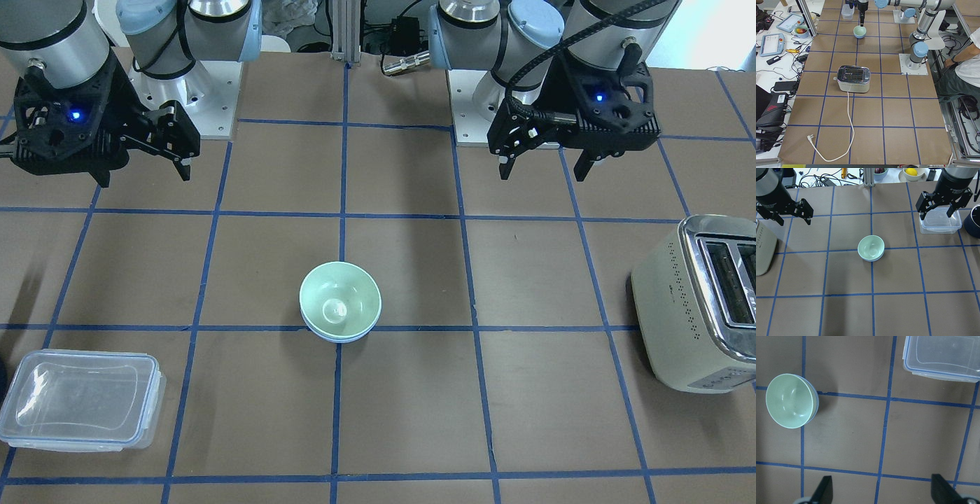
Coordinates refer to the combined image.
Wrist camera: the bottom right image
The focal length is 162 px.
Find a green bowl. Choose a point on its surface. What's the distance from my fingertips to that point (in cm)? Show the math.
Where the fingertips would meet: at (881, 479), depth ≈ 16.0 cm
Green bowl: at (789, 400), depth ≈ 47.1 cm
Forward = object depth - fingertip depth = 47.1 - 16.0 = 31.1 cm
Right of the fingertips ≈ -24.6 cm
Down from the fingertips ≈ -11.2 cm
Straight-line distance = sqrt(forward^2 + right^2 + down^2) = sqrt(31.1^2 + (-24.6)^2 + (-11.2)^2) = 41.2 cm
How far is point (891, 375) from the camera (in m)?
0.450
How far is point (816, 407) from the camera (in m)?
0.430
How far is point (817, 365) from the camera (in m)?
0.452
